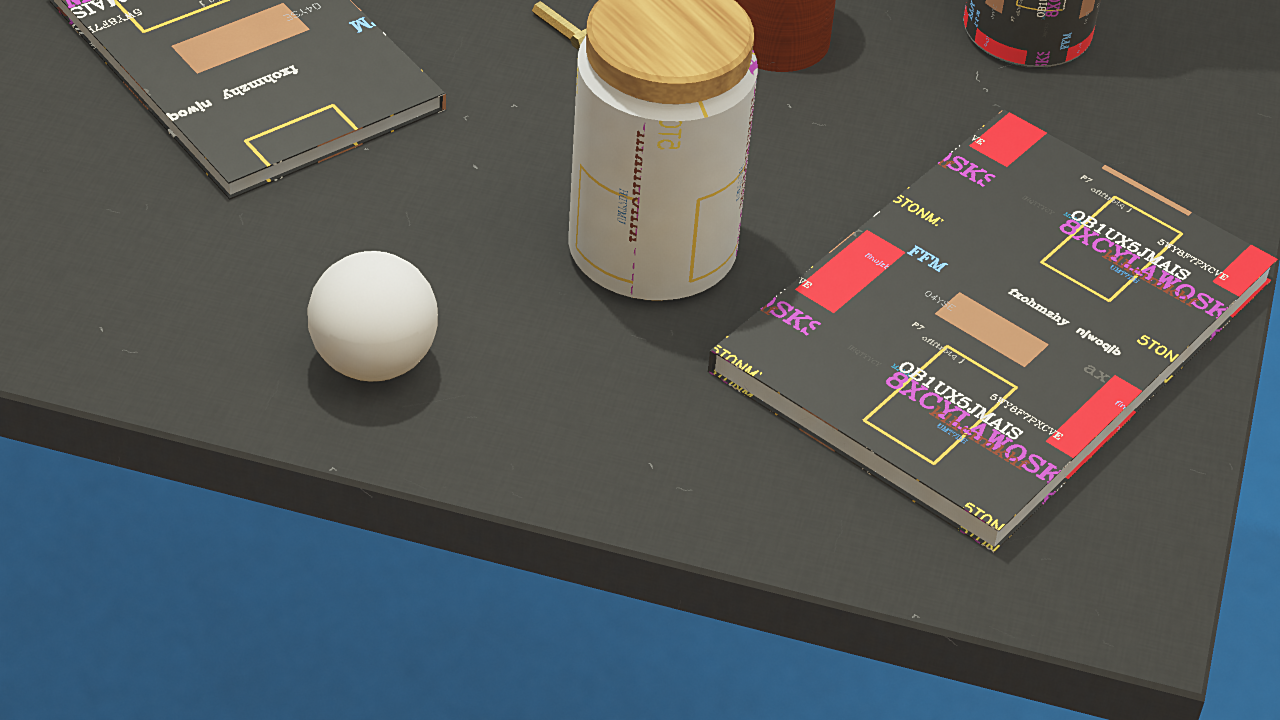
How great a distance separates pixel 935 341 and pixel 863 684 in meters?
1.04

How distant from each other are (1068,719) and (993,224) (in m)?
1.01

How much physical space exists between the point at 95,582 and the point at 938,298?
1.19 metres

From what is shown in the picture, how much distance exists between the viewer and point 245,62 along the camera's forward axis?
1321mm

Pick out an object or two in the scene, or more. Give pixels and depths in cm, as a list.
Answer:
- jar (661,144): 116.2 cm
- ball (372,316): 115.0 cm

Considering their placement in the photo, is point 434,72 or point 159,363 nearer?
point 159,363

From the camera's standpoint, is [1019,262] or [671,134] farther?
[1019,262]

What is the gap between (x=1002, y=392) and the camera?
1187 mm

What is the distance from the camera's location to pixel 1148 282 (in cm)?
124.2

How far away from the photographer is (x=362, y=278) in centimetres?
115.5

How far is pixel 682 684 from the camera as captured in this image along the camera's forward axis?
219.8cm

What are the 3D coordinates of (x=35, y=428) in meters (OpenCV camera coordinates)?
(-0.262, 0.030, 1.182)

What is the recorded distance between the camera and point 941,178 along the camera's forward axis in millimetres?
1285

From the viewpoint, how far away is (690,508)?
1.15 m

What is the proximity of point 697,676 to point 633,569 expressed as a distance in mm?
1084

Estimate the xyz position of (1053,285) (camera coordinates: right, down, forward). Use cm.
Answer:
(18.8, -3.4, 123.7)

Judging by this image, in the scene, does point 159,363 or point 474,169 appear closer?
point 159,363

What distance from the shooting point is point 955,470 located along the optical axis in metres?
1.15
